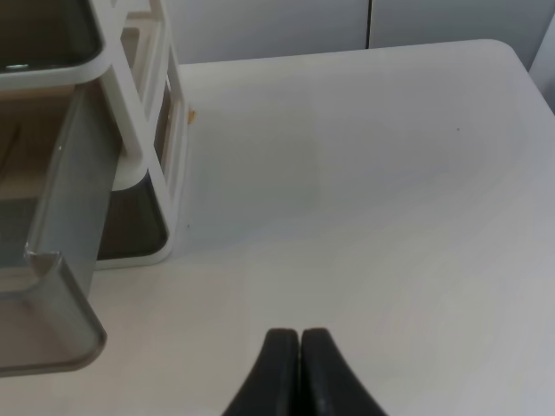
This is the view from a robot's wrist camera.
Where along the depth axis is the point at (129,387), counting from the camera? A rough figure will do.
39 cm

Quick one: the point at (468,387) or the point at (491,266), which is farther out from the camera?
the point at (491,266)

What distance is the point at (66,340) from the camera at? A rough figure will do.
28 cm

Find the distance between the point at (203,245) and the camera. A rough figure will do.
47 cm

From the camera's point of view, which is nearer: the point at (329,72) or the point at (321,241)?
the point at (321,241)

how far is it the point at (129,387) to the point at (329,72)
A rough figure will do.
42 cm

